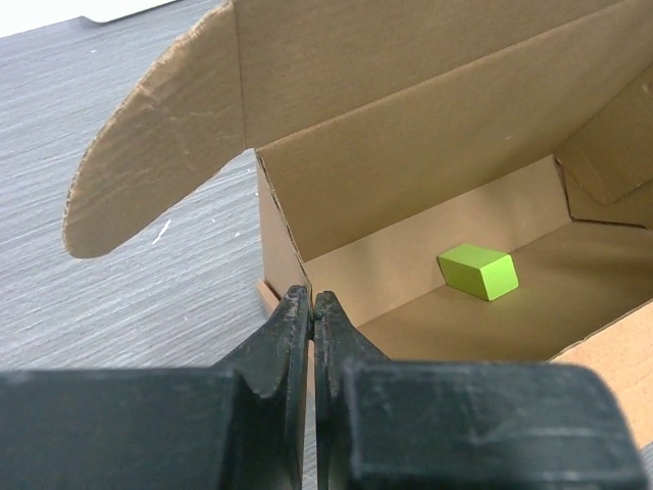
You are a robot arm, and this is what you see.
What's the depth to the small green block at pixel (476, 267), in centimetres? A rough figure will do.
Roughly 29 cm.
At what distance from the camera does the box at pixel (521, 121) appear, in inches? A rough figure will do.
I'd say 10 in.
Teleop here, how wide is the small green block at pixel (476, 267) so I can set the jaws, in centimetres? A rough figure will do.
I'd say 3 cm.
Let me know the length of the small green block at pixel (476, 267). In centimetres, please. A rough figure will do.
Probably 6 cm.
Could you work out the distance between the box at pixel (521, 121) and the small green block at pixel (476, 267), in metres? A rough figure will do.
I get 0.10 m.
